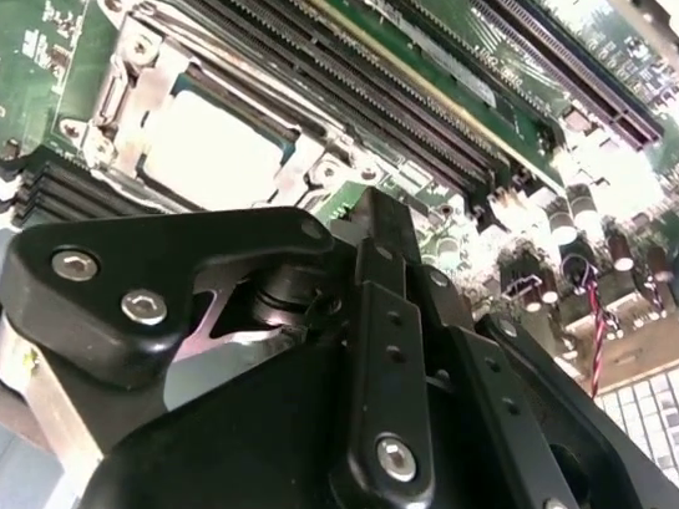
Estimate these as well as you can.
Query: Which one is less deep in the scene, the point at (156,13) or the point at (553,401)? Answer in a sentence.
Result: The point at (553,401) is closest.
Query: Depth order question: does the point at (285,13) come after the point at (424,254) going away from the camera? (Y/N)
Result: N
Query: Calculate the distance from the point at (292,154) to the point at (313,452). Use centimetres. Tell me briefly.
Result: roughly 11.6 cm
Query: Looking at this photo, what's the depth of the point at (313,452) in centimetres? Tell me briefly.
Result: About 6.7 cm.
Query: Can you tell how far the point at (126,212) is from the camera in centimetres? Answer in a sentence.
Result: Its depth is about 19.7 cm.
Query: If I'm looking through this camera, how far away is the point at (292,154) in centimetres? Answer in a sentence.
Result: It's roughly 16.5 cm from the lens.
